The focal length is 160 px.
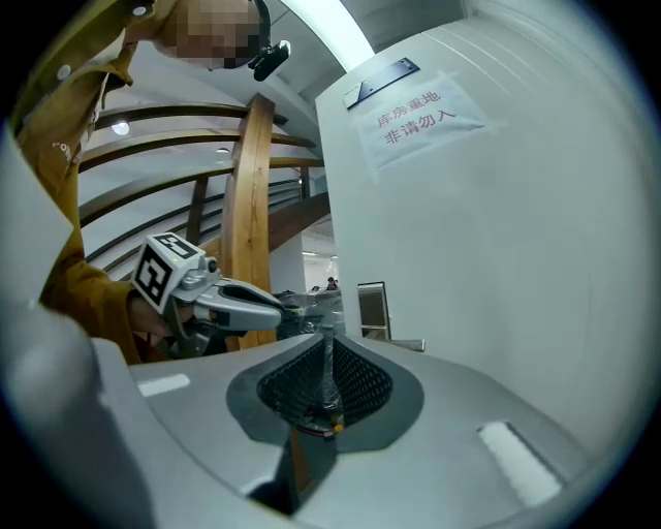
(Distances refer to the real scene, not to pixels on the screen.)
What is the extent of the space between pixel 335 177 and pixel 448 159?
11.96 inches

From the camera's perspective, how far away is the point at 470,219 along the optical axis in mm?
230

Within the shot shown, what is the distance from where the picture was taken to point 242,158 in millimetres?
556

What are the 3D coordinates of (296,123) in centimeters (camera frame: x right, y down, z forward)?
(-26.0, -105.0, 93.9)

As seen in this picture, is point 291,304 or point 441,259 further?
point 291,304

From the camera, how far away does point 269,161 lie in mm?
675

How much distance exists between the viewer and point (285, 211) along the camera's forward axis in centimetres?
93.5

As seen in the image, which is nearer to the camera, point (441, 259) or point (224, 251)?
point (441, 259)

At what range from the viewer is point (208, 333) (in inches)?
6.12

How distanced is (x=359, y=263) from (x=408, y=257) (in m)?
0.116

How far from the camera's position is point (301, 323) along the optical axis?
3.313 feet

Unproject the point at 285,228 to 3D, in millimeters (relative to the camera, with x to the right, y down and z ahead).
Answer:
(-276, -201, 913)

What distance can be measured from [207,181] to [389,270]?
7.846ft

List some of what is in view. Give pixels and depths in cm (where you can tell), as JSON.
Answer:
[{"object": "paper notice", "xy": [419, 116]}, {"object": "wooden post", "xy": [248, 206], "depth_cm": 56.3}, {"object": "lock plate", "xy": [373, 305], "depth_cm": 34.7}]

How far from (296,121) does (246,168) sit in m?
0.747

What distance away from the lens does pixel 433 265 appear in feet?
0.902

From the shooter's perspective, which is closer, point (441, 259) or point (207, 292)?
point (207, 292)

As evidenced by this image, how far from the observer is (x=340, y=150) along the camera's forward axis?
427 millimetres
